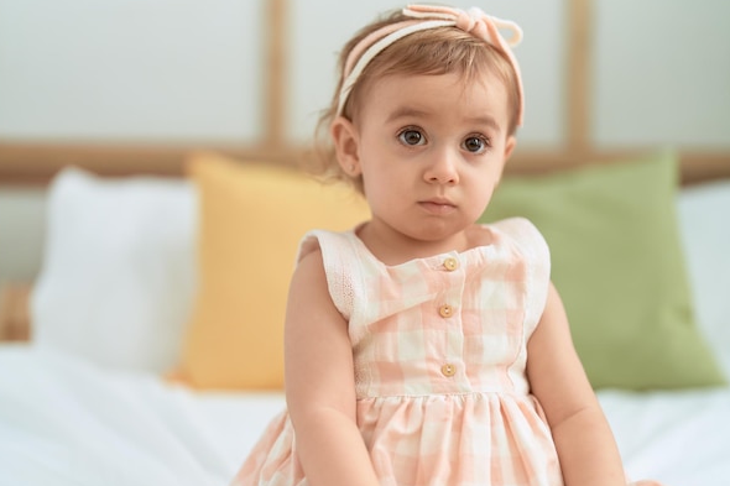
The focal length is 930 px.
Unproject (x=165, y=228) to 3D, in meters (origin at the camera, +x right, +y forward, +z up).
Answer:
(-0.44, 2.06, 0.03)

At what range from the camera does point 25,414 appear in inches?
58.5

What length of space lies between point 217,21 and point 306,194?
2.41 ft

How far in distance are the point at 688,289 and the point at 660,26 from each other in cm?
90

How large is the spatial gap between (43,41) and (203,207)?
2.57 ft

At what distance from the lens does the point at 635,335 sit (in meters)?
1.71

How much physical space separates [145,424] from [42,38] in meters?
1.29

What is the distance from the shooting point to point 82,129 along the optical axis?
7.86 feet

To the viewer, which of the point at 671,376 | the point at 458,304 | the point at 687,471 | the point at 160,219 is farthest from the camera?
the point at 160,219

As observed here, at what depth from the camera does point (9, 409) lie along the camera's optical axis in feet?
4.92

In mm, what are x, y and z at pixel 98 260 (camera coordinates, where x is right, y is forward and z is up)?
(-581, 2014, -38)

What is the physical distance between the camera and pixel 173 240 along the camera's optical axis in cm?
204

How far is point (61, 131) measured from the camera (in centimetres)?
240

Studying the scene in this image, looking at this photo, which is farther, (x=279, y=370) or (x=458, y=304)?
(x=279, y=370)

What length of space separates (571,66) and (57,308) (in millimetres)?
1423

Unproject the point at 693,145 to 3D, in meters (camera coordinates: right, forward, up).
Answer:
(0.88, 2.49, 0.26)

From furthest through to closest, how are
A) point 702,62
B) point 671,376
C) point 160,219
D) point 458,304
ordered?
1. point 702,62
2. point 160,219
3. point 671,376
4. point 458,304

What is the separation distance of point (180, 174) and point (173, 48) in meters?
0.32

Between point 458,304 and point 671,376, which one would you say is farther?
point 671,376

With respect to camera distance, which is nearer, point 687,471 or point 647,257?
point 687,471

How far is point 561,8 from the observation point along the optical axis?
2.43 m

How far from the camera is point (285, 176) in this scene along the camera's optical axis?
6.70 ft

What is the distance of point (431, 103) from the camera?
2.87ft
